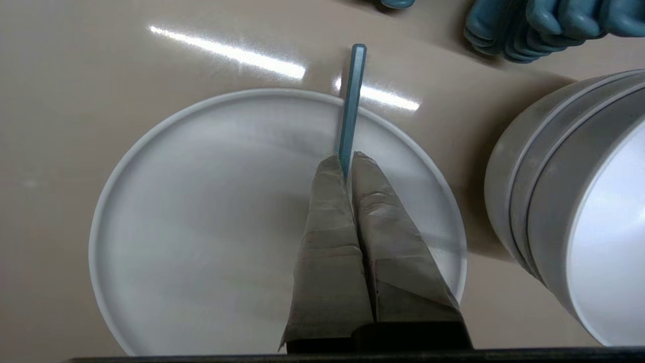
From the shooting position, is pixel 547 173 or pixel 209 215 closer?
pixel 547 173

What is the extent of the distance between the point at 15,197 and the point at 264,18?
17.6 cm

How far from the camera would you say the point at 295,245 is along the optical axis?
8.72 inches

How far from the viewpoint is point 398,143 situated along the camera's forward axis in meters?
0.20

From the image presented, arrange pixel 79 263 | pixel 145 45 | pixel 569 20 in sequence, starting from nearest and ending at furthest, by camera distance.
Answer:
1. pixel 569 20
2. pixel 145 45
3. pixel 79 263

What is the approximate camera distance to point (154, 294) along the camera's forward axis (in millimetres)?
222

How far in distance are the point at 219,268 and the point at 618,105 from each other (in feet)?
0.74

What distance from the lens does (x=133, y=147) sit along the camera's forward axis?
0.18m

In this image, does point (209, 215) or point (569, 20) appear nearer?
point (569, 20)

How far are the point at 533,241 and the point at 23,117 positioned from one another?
0.26 m

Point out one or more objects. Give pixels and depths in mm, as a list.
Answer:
- blue chopstick [352, 101]: 178 mm

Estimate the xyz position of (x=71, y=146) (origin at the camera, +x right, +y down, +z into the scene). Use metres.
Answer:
(-0.141, -0.020, 0.179)

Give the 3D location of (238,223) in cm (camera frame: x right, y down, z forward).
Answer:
(-5.7, 2.7, 21.4)

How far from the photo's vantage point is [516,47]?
15.6cm

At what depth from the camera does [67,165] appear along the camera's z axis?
0.597ft

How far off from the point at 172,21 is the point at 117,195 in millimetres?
103

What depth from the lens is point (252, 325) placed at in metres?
0.24

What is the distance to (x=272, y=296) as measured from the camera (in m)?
0.23
